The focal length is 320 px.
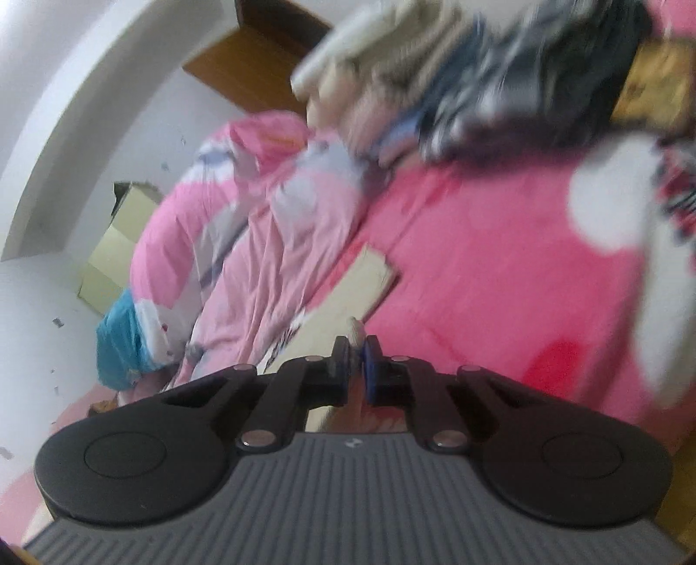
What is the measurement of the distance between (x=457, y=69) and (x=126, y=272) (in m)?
2.46

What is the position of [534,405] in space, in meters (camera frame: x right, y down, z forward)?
(0.044, 0.033, 0.067)

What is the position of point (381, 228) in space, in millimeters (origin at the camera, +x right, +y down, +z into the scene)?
(41, -65, 505)

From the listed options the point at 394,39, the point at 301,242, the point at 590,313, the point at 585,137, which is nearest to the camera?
the point at 590,313

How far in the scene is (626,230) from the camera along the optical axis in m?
0.13

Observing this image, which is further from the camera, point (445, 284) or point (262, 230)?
point (262, 230)

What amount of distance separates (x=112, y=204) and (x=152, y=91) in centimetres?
104.1

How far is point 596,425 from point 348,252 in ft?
1.76

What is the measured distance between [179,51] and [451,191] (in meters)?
2.88

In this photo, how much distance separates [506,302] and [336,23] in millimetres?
2048

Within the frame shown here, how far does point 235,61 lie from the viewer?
6.814 ft

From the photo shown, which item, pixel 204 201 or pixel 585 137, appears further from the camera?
pixel 204 201

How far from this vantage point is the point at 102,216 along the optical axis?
2.24m

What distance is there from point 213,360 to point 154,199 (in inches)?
73.67

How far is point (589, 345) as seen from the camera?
0.12 metres

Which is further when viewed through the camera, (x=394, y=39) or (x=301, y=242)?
(x=301, y=242)

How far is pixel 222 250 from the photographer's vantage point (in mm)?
768

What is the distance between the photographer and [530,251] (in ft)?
0.62

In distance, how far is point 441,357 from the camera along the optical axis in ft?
0.67

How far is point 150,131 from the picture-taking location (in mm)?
2181

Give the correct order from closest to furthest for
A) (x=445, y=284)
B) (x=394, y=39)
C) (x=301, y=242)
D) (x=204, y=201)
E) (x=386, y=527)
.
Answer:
(x=386, y=527) → (x=445, y=284) → (x=394, y=39) → (x=301, y=242) → (x=204, y=201)

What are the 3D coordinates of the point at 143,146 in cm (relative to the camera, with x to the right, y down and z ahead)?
(-178.5, -105.2, 220.2)

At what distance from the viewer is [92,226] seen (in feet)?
7.31
